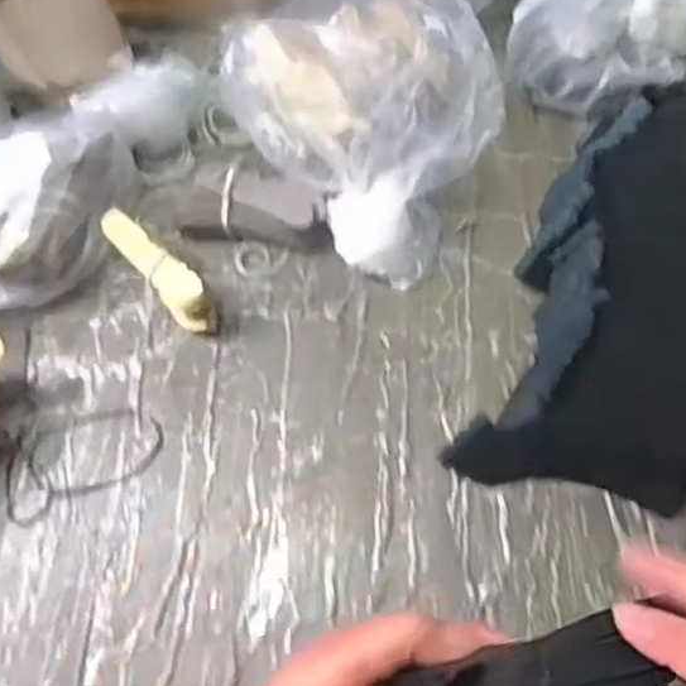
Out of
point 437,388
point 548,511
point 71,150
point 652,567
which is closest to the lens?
point 652,567

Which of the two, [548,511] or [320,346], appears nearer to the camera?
[548,511]

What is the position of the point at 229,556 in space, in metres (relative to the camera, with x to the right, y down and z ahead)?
(-0.056, 0.110, 0.465)

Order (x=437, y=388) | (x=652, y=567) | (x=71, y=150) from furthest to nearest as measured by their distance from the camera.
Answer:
(x=71, y=150)
(x=437, y=388)
(x=652, y=567)

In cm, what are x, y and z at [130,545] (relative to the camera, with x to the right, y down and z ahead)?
(-10.8, 10.5, 47.8)

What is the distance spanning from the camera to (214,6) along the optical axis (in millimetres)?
611

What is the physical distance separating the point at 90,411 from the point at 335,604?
0.604 feet

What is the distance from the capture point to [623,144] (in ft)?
1.59

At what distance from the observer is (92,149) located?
55.3 cm

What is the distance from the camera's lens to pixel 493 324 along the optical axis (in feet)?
1.62

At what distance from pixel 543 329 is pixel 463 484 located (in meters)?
0.10

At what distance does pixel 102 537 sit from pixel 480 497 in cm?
20.2

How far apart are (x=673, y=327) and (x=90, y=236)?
0.36 m

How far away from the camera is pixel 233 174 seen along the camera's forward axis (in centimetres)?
54.3

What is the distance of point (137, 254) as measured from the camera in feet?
1.71

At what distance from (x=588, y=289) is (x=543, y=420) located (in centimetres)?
7.9

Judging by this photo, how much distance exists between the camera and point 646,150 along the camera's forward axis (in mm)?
463

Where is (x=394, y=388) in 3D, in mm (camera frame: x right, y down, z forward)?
(32, 25, 489)

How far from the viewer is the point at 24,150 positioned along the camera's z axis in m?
0.54

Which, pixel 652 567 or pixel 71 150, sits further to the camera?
pixel 71 150

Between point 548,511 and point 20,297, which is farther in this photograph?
point 20,297

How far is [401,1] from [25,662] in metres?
0.44

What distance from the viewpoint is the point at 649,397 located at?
43.8 centimetres
